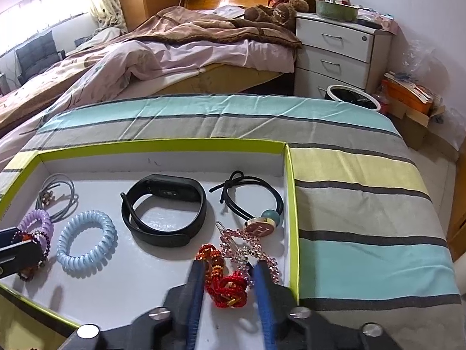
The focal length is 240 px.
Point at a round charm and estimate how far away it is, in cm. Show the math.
Location: (260, 226)
Opposite edges: (245, 224), (274, 229)
Size in pixels = √((274 - 245)² + (229 - 224)²) = 29 px
Real size ≈ 1.9 cm
Depth = focal length × real size / size in pixels = 240 × 1.9 / 29 = 15.7 cm
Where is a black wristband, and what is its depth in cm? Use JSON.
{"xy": [163, 186], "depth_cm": 17.7}
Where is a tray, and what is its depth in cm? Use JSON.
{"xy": [140, 272], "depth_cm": 14.7}
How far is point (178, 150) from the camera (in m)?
0.194
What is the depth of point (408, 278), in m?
0.125
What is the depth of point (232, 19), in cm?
100.0
